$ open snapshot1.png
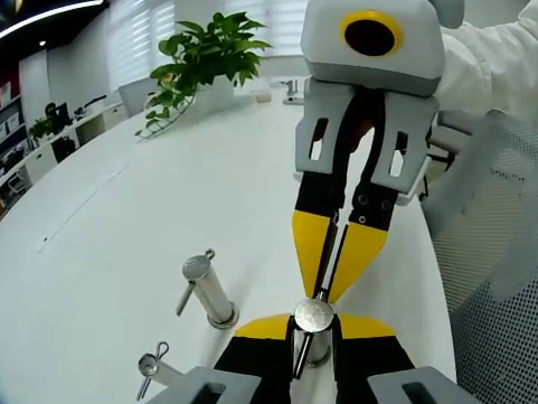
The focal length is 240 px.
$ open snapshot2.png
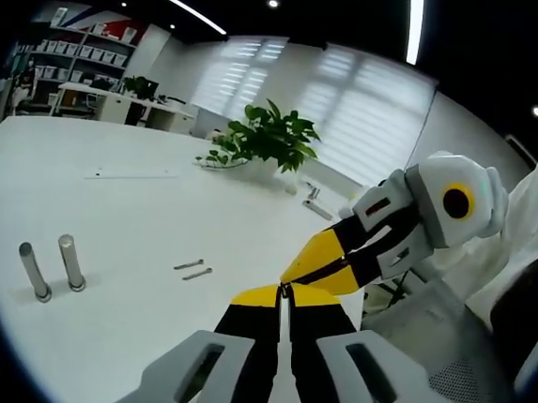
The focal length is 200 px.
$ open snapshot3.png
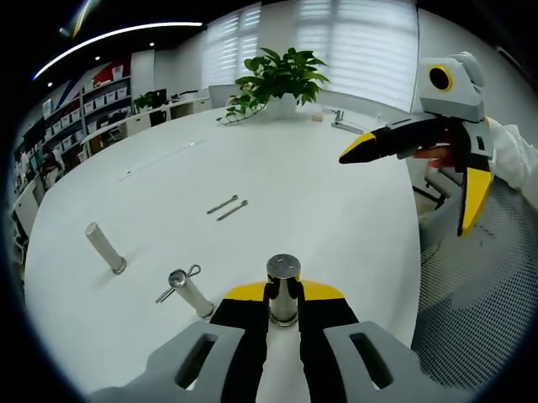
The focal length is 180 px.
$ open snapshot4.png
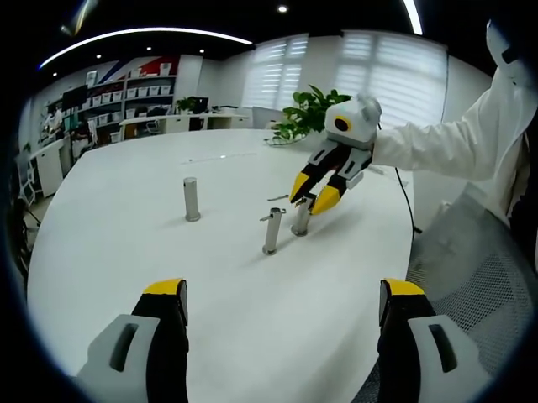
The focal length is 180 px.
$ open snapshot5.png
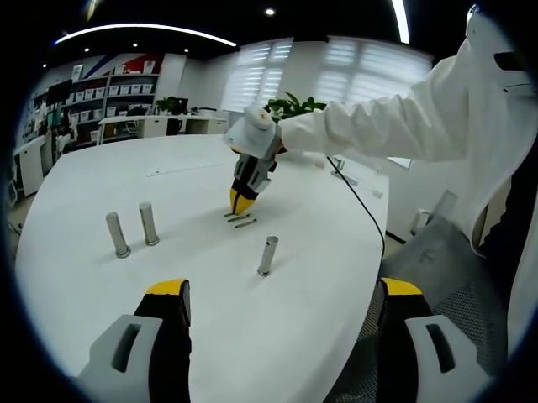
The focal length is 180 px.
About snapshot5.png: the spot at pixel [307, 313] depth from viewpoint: 19.4 cm
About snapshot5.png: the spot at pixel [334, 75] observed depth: 204.7 cm
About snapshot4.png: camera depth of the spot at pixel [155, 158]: 45.5 cm
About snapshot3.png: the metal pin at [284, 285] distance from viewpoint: 9.5 cm
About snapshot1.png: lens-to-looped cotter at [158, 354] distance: 9.6 cm
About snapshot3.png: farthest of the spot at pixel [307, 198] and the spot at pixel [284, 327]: The spot at pixel [307, 198]
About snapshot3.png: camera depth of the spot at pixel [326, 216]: 23.7 cm
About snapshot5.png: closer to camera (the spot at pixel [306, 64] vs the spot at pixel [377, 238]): The spot at pixel [377, 238]
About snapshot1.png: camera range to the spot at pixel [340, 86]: 12.4 cm
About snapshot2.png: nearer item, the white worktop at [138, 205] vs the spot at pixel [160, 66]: The white worktop at [138, 205]
